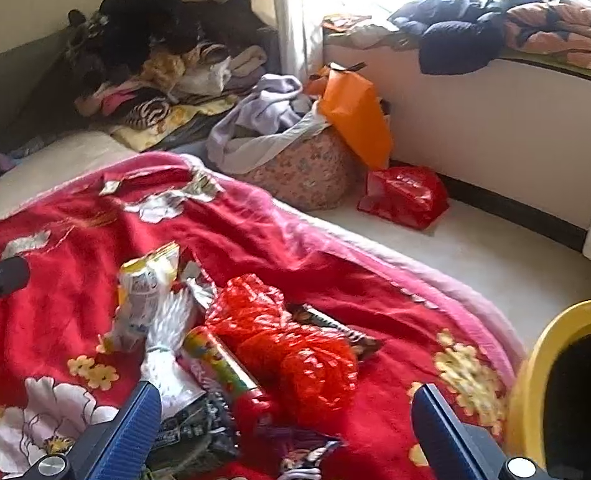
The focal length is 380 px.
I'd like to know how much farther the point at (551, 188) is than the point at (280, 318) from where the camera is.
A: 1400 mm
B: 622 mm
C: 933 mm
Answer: C
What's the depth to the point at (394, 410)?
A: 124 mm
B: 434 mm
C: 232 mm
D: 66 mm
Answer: C
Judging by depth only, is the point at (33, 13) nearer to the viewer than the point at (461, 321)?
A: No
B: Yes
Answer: A
